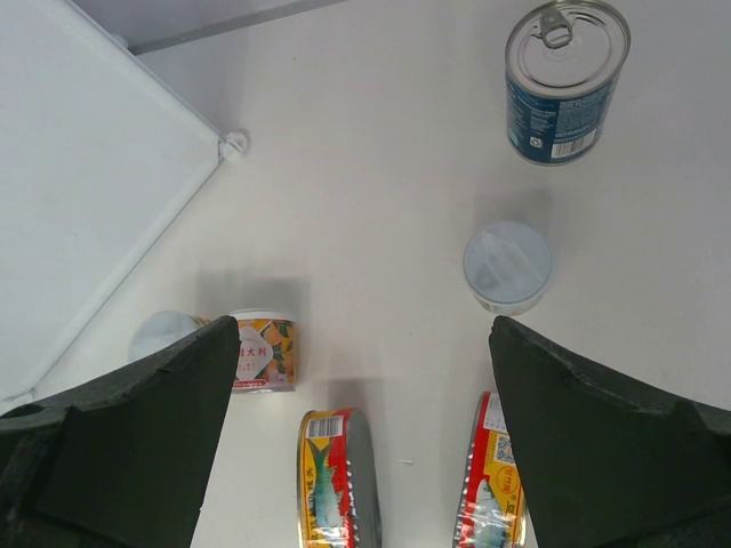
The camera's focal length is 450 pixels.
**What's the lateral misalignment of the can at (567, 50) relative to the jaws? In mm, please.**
151 mm to the right or so.

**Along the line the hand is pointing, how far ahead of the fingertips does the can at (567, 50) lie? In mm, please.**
It's 255 mm.

